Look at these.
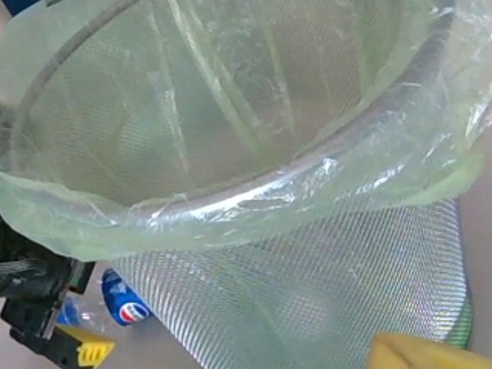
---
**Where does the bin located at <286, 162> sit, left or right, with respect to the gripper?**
right

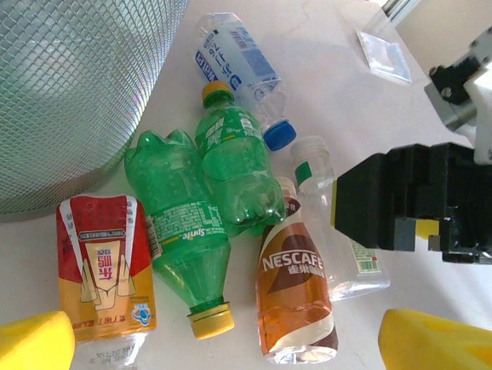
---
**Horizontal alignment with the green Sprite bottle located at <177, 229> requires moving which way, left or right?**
left

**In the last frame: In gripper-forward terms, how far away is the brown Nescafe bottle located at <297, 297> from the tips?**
122 mm

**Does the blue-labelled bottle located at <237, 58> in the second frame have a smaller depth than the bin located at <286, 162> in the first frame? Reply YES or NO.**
NO

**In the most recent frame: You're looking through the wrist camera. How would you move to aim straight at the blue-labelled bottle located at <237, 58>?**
14 mm to the right; 57 mm up

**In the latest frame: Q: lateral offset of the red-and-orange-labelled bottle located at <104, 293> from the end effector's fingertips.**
69 mm to the left

